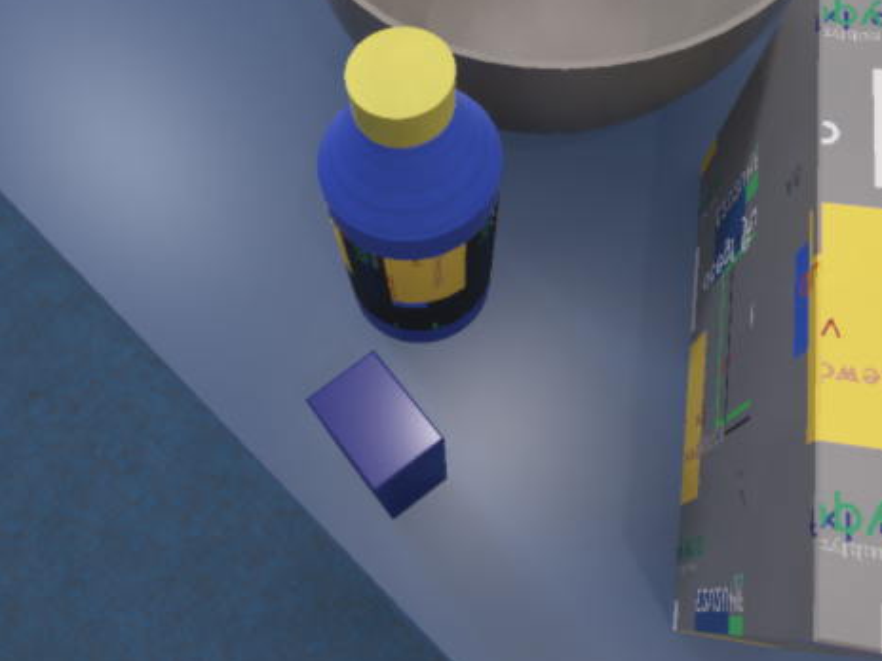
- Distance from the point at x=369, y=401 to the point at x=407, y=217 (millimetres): 58
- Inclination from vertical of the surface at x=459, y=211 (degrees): 32
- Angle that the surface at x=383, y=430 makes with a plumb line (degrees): 90
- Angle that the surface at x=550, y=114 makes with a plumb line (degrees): 13
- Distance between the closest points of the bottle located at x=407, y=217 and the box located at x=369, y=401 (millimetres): 30
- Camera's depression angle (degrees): 68
